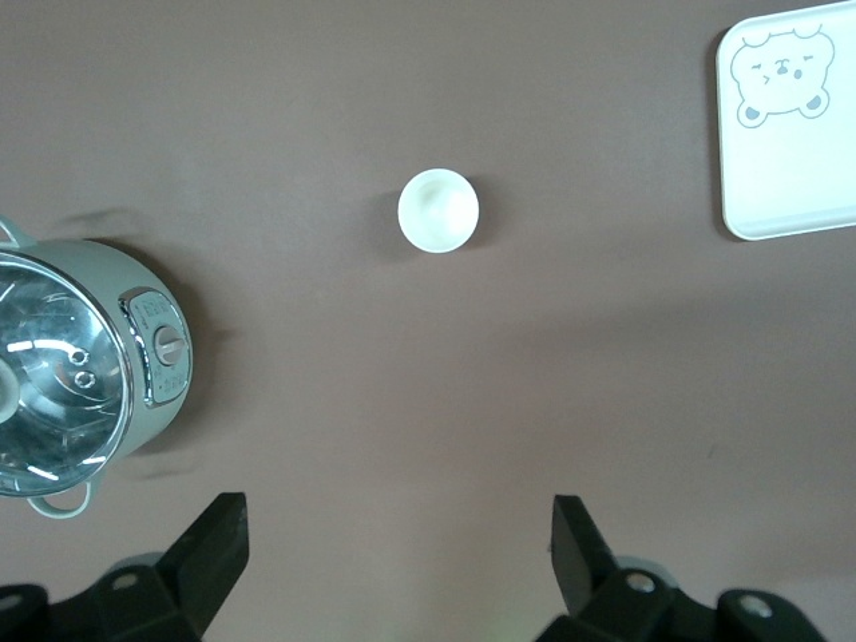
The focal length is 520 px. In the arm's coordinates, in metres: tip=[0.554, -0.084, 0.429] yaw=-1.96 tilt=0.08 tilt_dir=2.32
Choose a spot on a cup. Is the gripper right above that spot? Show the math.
Cup: pixel (438, 210)
Spot straight below the gripper: (436, 319)
Gap right in the image ~ 0.005 m
Gap up in the image ~ 0.119 m
Image right, in the arm's axes = (cos(yaw), sin(yaw)) = (cos(-1.96), sin(-1.96)) = (-0.379, -0.925)
Image up, in the arm's axes = (-sin(yaw), cos(yaw)) = (0.925, -0.379)
Move = gap right * image right + gap up * image up = 0.005 * (-0.379, -0.925) + 0.119 * (0.925, -0.379) = (0.108, -0.050) m
Target = tip + move = (0.554, -0.084) + (0.108, -0.050) = (0.662, -0.134) m
Length of the move = sqrt(0.108**2 + (-0.050)**2) = 0.119 m
Lined up (within 0.02 m)? 0.119 >= 0.02, so no
